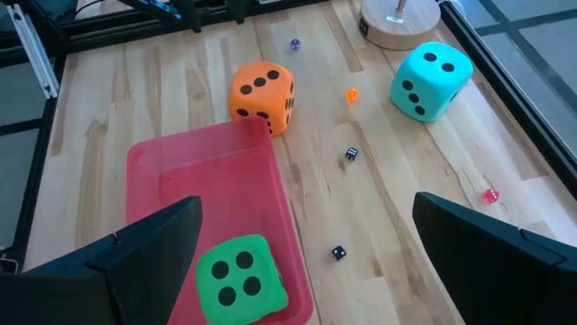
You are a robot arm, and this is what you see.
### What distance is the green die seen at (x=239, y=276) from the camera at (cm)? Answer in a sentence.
It's about 28.6 cm away.

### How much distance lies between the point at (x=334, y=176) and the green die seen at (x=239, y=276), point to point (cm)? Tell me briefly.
Roughly 19.6 cm in a straight line.

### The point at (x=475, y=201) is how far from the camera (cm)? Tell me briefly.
About 38.5 cm.

